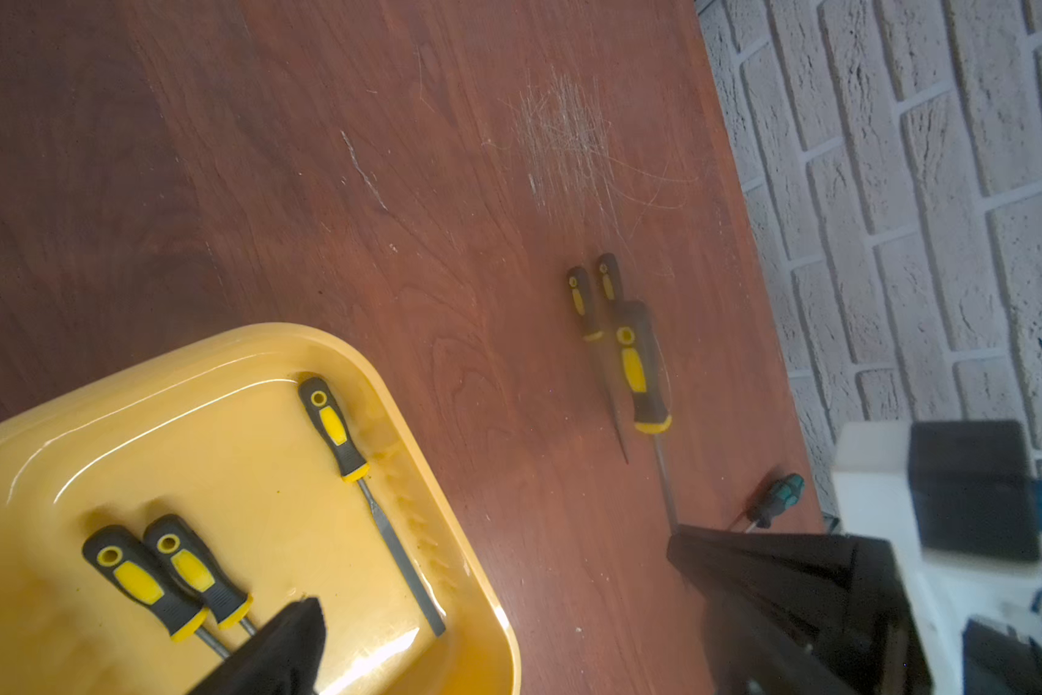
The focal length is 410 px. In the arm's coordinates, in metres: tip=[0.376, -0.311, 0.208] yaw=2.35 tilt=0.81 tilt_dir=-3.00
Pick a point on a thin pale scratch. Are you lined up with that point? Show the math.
Thin pale scratch: at (340, 131)
Spot straight below the gripper: (355, 505)
Error right in the image ≈ -0.022 m
Error up in the image ≈ 0.233 m
Image right, in the arm's axes = (cos(yaw), sin(yaw)) = (cos(2.35), sin(2.35)) = (-0.703, 0.711)
Image up, in the arm's axes = (-sin(yaw), cos(yaw)) = (-0.711, -0.703)
Move = error right · image right + error up · image up = -0.022 · (-0.703, 0.711) + 0.233 · (-0.711, -0.703) = (-0.150, -0.179) m
New position = tip + move = (0.376, -0.311) + (-0.150, -0.179) = (0.226, -0.490) m
Length of the move = √((-0.150)² + (-0.179)²) = 0.234 m
Lined up (within 0.02 m)? 0.234 ≥ 0.02, so no
